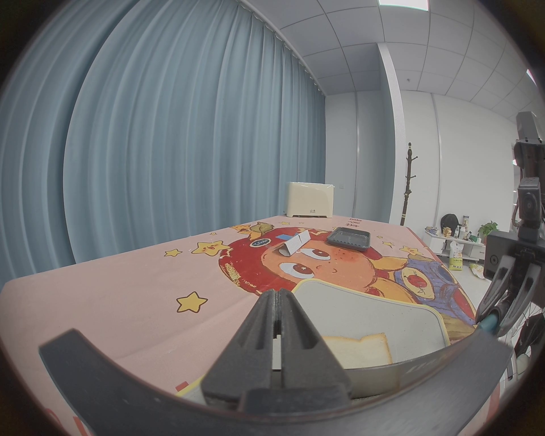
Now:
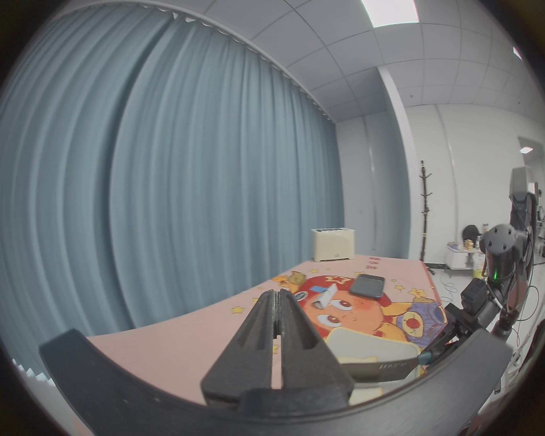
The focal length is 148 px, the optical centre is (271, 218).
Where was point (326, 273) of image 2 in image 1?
[299, 225]
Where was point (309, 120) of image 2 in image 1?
[297, 85]
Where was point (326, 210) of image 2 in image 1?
[306, 181]
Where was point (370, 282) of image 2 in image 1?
[352, 236]
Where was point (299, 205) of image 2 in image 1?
[277, 169]
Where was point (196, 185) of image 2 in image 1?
[159, 129]
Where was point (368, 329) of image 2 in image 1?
[357, 285]
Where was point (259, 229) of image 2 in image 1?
[230, 187]
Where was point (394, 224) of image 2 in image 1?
[374, 202]
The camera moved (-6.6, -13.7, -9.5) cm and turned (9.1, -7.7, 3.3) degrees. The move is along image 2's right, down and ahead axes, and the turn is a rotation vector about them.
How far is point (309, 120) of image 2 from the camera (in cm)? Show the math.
Match in image 1: (297, 85)
Lens distortion: too large to triangulate
Estimated depth ≈ 186.5 cm
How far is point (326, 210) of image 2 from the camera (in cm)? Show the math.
Match in image 1: (306, 181)
Lens distortion: small
Without the rotation = (306, 181) rotated by (-9.1, 7.7, -3.3) degrees = (325, 202)
Parallax in y = 202 − 210 = -8 px, too small to triangulate
Estimated depth ≈ 219.4 cm
